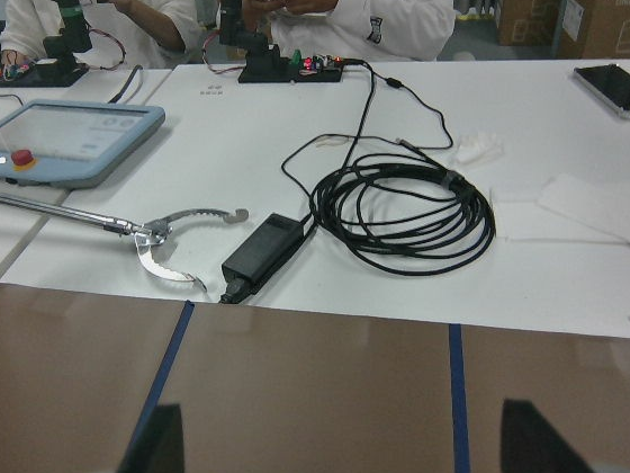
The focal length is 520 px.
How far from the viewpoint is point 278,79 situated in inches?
38.90

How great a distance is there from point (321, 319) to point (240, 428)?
0.381 ft

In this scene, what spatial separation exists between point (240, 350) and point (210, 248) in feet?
0.778

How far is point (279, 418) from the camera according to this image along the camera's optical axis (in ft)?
1.304

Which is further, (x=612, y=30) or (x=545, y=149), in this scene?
(x=612, y=30)

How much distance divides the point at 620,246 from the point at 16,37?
61.76 inches

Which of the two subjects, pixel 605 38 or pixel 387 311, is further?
pixel 605 38

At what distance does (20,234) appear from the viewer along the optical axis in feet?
2.299

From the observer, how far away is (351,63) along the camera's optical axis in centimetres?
99.6

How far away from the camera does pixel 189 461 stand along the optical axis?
0.379 meters

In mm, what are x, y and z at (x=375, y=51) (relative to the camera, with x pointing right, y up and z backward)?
(137, 421, -1187)

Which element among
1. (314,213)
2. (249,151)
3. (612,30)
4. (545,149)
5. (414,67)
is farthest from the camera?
(612,30)

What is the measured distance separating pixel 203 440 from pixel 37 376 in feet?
0.544

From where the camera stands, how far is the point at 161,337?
46.1cm

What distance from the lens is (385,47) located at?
3.892ft

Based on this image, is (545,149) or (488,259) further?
(545,149)

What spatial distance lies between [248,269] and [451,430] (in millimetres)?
284

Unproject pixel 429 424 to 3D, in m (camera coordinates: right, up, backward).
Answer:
(0.083, -0.136, -0.385)

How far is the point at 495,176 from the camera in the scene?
716 millimetres

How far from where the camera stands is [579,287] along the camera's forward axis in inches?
22.17

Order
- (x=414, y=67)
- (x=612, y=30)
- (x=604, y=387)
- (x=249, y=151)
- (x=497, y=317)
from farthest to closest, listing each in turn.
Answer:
1. (x=612, y=30)
2. (x=414, y=67)
3. (x=249, y=151)
4. (x=497, y=317)
5. (x=604, y=387)

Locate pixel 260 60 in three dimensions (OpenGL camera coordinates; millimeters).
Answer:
(-104, 335, -987)

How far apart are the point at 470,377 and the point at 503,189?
0.355 m
